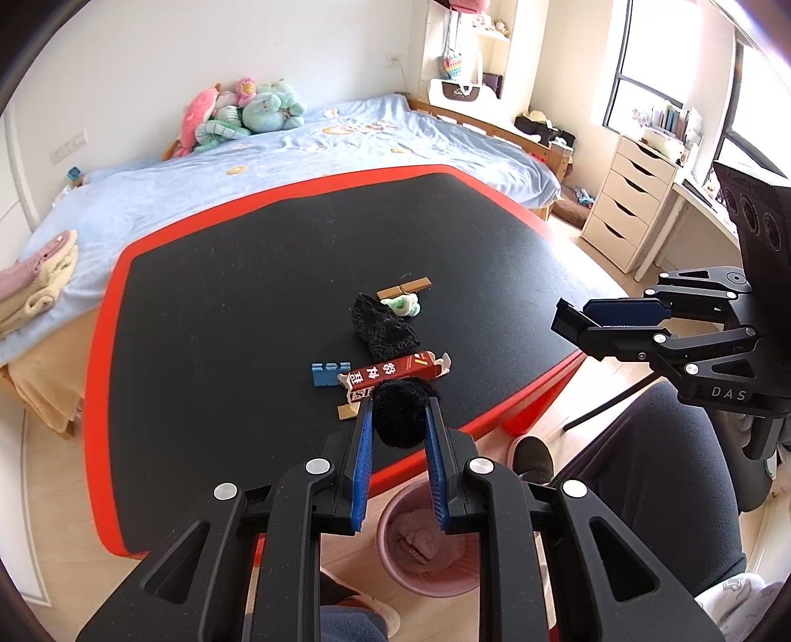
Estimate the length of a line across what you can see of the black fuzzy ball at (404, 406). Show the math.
Physical size ≈ 3.0 cm
Edges: (404, 378), (404, 448)
Size in pixels = 448 - 378 = 70 px
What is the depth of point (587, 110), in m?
1.39
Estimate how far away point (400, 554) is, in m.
0.51
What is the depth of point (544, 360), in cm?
28.5
